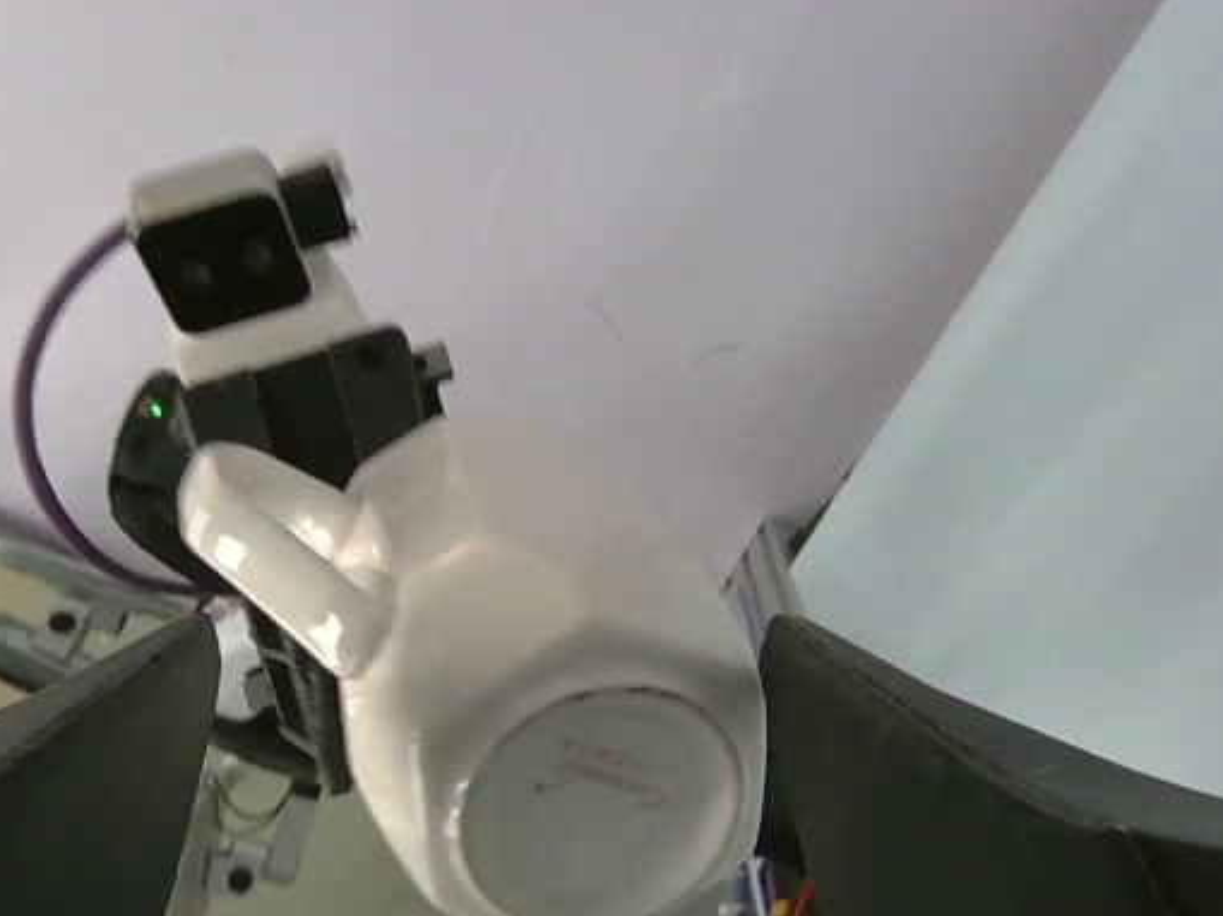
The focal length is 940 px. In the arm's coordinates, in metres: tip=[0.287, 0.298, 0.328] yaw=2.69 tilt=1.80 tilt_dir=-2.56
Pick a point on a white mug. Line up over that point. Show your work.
White mug: pixel (553, 705)
Spot straight below the gripper: (491, 625)
Gap right in the image ≈ -0.002 m
Gap up in the image ≈ -0.014 m
Image right, in the arm's axes = (cos(yaw), sin(yaw)) = (cos(2.69), sin(2.69)) = (-0.900, 0.436)
Image up, in the arm's axes = (-sin(yaw), cos(yaw)) = (-0.436, -0.900)
Move = gap right × image right + gap up × image up = -0.002 × (-0.900, 0.436) + (-0.014) × (-0.436, -0.900) = (0.008, 0.012) m
Target = tip + move = (0.287, 0.298) + (0.008, 0.012) = (0.295, 0.310) m
Distance to move = √(0.008² + 0.012²) = 0.014 m
Already lined up (within 0.02 m)? 0.014 < 0.02, so yes
